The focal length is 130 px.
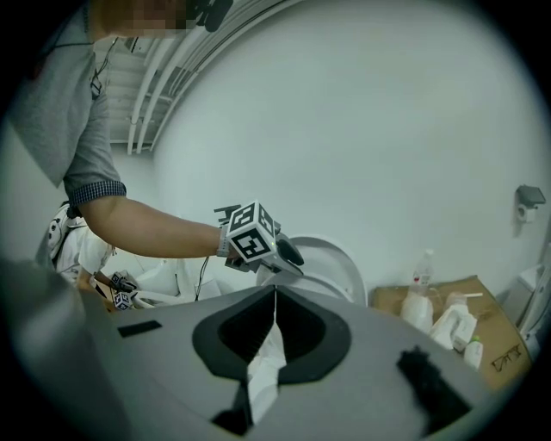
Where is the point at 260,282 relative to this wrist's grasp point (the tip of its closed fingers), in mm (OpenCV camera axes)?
(-55, 164, 315)

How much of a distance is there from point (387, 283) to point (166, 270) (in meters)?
2.250

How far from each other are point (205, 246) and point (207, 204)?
879mm

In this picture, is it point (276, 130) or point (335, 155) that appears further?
point (276, 130)

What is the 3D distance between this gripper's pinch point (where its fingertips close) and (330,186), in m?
0.513

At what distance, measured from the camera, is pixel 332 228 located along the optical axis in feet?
1.807

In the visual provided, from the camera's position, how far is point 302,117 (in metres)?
0.509

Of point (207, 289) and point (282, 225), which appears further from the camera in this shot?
point (207, 289)

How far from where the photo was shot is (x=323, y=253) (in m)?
0.355

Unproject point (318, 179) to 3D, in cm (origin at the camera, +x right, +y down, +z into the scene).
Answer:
(17.4, -17.4, 54.3)

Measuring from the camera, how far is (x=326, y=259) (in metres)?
0.351

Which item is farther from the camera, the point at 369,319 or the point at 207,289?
the point at 207,289

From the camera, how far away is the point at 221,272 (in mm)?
1036

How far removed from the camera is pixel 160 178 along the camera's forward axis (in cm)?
147.0

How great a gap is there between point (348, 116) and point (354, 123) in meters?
0.040

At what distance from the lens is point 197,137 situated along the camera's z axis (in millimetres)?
901

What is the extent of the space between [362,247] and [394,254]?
0.148 m

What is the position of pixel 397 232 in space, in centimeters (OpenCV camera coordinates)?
(47.8, 5.1, 41.3)

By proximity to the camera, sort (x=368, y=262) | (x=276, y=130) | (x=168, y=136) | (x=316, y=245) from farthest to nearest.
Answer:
(x=168, y=136) → (x=276, y=130) → (x=368, y=262) → (x=316, y=245)

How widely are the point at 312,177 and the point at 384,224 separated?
359 mm

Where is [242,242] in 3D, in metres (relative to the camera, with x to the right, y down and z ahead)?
(-0.060, 0.038, 0.210)

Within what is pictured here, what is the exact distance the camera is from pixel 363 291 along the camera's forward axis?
28.7 cm

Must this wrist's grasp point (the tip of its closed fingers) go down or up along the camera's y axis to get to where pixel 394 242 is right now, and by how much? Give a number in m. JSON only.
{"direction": "down", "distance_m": 0.042}

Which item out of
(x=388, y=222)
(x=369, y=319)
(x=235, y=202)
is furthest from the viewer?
(x=235, y=202)

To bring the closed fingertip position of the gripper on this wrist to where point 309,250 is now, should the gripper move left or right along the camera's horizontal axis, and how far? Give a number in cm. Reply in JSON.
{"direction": "right", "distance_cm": 9.9}

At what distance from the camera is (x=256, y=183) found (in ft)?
2.318

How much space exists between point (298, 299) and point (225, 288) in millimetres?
1233
